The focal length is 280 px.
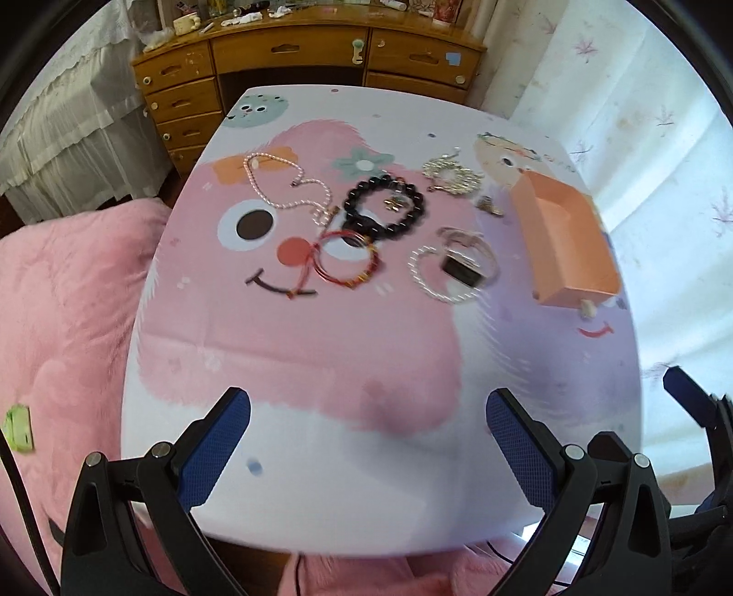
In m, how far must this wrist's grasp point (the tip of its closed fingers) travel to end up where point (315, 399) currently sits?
0.109

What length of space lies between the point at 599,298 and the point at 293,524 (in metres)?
0.404

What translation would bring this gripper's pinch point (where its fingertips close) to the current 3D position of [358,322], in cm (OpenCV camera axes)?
(-0.6, -2.4, 11.9)

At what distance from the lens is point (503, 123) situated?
0.414m

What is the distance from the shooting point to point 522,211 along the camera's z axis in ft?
1.004

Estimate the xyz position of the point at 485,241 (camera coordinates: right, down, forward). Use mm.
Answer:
(137, -80, 297)

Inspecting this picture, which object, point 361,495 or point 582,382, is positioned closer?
point 361,495

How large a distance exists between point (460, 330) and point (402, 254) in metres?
0.094

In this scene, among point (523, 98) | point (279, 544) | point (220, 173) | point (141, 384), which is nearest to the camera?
point (279, 544)

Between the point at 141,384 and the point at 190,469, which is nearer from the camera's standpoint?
the point at 190,469

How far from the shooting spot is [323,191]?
0.296 metres

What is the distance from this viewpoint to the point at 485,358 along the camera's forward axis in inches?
9.88

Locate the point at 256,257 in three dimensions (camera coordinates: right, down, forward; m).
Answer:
(-0.108, -0.053, 0.261)

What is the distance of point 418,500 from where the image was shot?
0.202 m

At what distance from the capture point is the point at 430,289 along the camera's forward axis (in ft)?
0.877

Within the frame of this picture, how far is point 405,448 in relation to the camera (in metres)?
0.218

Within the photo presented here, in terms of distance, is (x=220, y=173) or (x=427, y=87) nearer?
(x=220, y=173)

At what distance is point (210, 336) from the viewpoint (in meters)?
0.230

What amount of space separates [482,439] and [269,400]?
19.3 cm

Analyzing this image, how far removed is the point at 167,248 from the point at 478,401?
36.1 centimetres

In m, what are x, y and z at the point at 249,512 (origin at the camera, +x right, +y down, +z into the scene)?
(-0.101, 0.174, 0.183)

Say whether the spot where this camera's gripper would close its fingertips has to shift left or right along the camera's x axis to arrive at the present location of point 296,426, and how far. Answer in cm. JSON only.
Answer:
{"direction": "left", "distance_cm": 5.7}

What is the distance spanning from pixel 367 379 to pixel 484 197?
25.7cm

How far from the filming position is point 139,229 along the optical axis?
0.401 meters

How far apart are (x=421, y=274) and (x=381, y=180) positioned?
123mm

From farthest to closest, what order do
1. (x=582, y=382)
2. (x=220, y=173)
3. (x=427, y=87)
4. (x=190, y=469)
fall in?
(x=427, y=87) > (x=220, y=173) > (x=582, y=382) > (x=190, y=469)

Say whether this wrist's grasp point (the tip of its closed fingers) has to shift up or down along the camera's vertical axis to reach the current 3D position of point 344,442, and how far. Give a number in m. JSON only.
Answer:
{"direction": "down", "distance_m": 0.073}
